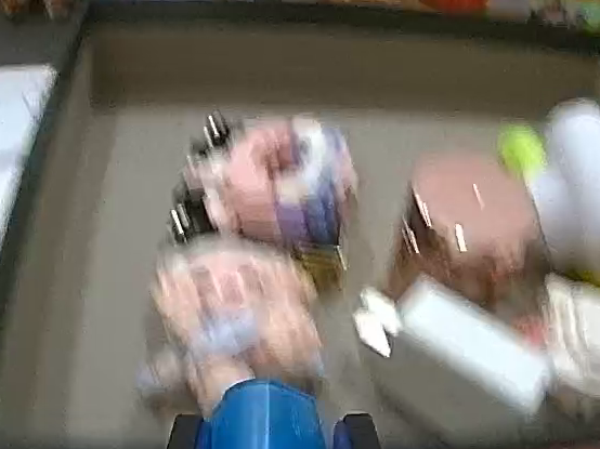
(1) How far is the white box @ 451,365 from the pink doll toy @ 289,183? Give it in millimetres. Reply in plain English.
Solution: My estimate is 88 millimetres.
